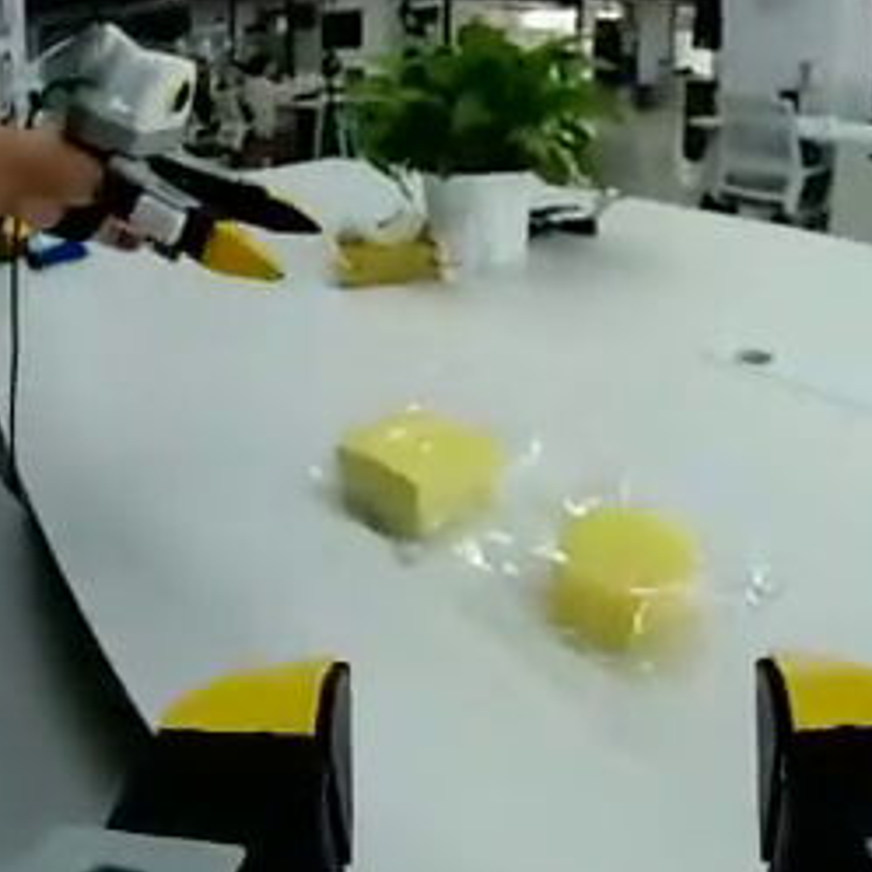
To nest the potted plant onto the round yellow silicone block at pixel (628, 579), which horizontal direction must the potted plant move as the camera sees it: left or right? right
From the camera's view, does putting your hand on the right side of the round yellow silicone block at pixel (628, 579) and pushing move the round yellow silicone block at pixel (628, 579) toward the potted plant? yes
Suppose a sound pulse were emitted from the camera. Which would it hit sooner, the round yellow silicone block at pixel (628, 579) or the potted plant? the round yellow silicone block
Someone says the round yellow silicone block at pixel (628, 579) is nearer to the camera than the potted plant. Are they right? yes
